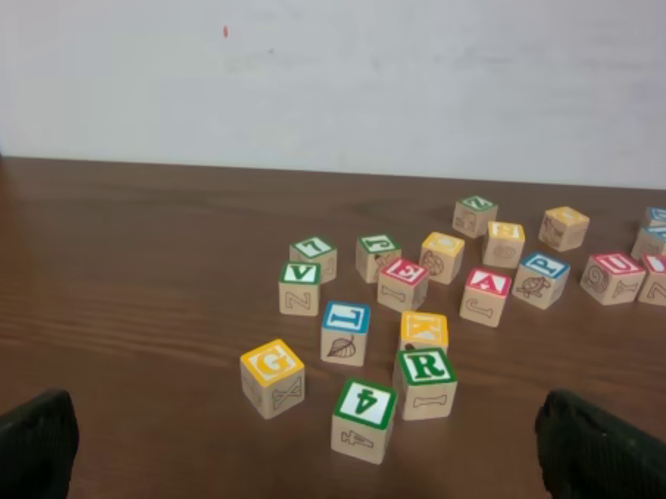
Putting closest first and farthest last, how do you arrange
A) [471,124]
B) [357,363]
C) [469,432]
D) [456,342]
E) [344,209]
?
[469,432], [357,363], [456,342], [344,209], [471,124]

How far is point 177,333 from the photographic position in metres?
0.35

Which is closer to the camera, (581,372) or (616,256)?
(581,372)

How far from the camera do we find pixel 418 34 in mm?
529

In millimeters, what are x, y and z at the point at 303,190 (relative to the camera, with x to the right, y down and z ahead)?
(-36, -71, 573)

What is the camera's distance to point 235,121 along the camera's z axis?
60.1cm

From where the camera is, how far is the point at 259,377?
27.8cm

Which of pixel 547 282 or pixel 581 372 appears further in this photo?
pixel 547 282

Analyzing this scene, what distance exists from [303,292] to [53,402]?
0.28 meters

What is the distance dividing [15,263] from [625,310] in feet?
1.74

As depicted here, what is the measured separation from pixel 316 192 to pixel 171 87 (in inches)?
9.07

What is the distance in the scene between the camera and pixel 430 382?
0.28 metres

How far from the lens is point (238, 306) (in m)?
0.38

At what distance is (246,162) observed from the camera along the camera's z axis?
2.071ft

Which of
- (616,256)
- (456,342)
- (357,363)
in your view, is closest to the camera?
(357,363)

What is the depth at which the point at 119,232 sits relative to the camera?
47.7 centimetres

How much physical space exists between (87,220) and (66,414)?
464 mm

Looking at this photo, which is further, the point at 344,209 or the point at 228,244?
the point at 344,209

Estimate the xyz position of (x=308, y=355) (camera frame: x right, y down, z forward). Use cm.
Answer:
(-1.8, 7.5, 33.8)

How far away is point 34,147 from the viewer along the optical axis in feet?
2.14

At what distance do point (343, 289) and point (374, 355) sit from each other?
0.08 meters

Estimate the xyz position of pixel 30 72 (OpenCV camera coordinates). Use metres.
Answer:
(-0.396, -0.232, 0.595)

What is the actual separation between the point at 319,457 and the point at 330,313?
96 millimetres
